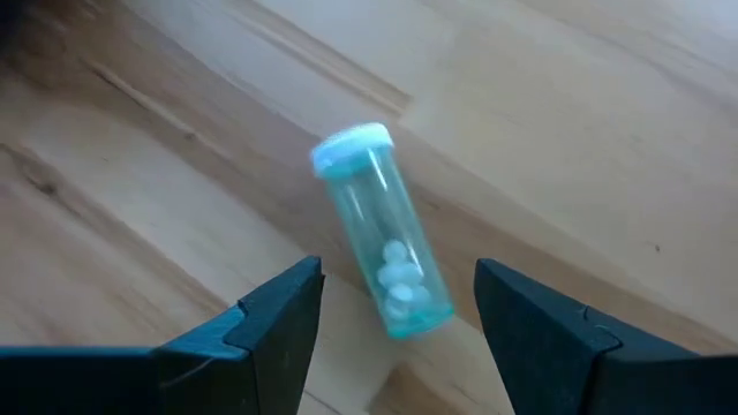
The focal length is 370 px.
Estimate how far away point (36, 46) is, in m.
0.149
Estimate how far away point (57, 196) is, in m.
0.140
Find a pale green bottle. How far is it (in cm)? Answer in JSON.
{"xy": [382, 235], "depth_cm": 12.2}
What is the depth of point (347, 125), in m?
0.134
